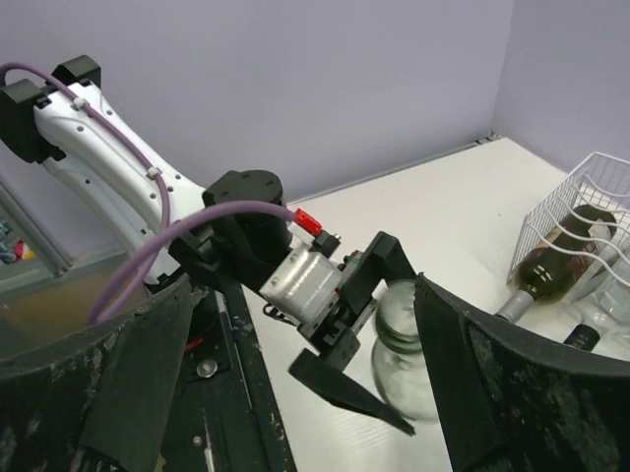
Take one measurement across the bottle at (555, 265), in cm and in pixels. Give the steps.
True size ≈ 6.9 cm
Edges: (536, 247), (573, 283)
Apparent size = √((573 − 536)² + (283 − 247)²) = 52 px
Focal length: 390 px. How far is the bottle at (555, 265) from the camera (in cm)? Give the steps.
Distance = focal length × true size ÷ apparent size = 390 × 6.9 ÷ 52 = 51.8 cm
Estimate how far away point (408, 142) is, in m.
0.922
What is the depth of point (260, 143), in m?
0.789
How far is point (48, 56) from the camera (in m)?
0.576
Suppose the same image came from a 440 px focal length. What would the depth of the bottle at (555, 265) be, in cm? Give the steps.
Distance = focal length × true size ÷ apparent size = 440 × 6.9 ÷ 52 = 58.4 cm
